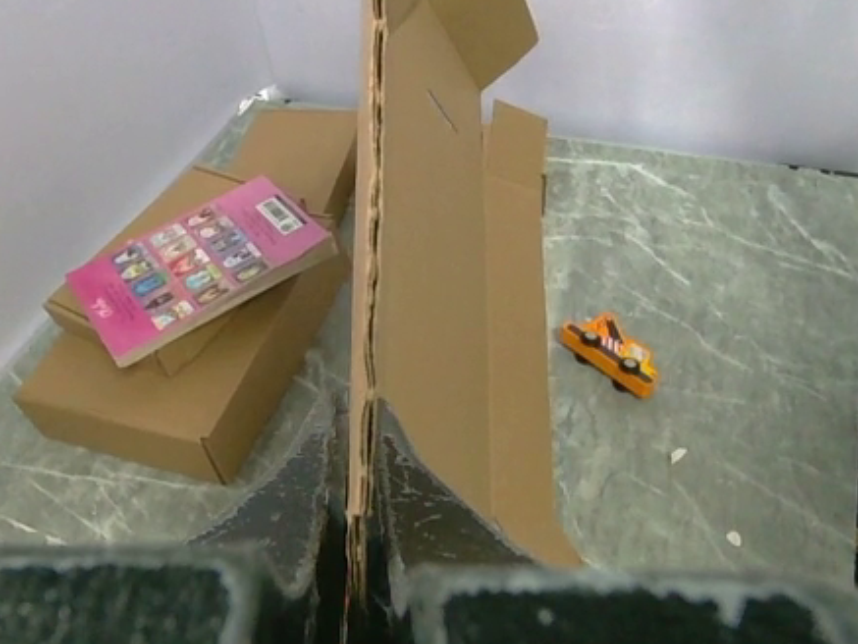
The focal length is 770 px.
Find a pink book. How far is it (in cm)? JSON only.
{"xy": [224, 252], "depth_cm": 64.1}
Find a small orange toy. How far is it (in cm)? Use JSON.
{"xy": [599, 342], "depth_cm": 62.4}
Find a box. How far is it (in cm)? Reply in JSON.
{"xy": [295, 146], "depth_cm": 85.2}
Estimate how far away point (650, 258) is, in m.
0.710
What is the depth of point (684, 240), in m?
0.718
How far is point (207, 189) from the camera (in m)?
0.718
